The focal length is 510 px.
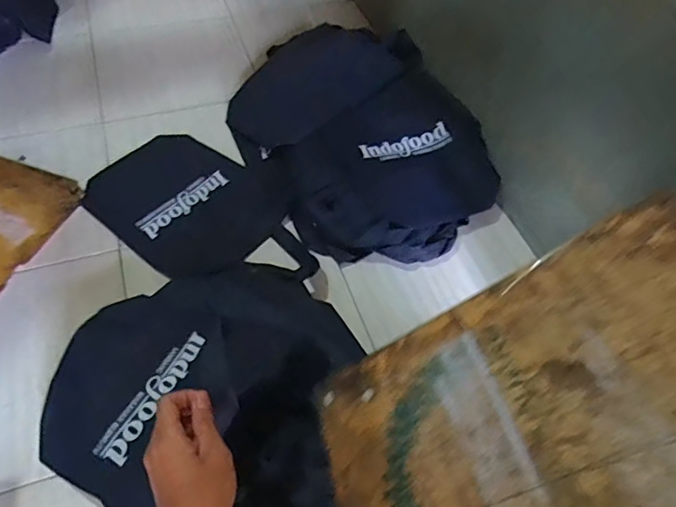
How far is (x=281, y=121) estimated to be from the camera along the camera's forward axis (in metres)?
1.207

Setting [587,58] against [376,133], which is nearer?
[587,58]

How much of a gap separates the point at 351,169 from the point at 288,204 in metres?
0.150

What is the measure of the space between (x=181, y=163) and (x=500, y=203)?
2.354 ft

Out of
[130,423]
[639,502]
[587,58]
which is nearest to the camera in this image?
[639,502]

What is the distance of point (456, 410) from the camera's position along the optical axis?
454mm

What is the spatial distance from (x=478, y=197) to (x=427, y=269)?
19.8cm

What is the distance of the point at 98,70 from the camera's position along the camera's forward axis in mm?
1384

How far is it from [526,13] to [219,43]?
0.912 m

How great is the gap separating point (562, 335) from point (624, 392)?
6.5 cm

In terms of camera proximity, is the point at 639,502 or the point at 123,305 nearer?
the point at 639,502

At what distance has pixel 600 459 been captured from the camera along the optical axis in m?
0.371

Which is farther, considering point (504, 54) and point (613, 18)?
point (504, 54)

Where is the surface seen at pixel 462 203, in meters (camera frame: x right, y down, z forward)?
(0.264, -0.107, 1.089)

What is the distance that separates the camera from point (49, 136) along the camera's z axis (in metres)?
1.158

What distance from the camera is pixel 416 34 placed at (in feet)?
4.224

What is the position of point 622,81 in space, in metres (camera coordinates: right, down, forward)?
(0.438, -0.266, 0.791)

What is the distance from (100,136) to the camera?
3.892 ft

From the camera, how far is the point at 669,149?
76.1 cm

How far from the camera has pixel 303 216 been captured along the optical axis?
41.75 inches

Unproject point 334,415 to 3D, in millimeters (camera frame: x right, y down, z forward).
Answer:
(-4, 165, 524)

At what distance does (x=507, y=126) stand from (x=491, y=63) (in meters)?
0.133

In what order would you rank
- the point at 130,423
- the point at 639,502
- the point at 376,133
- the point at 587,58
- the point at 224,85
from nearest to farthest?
the point at 639,502 → the point at 130,423 → the point at 587,58 → the point at 376,133 → the point at 224,85
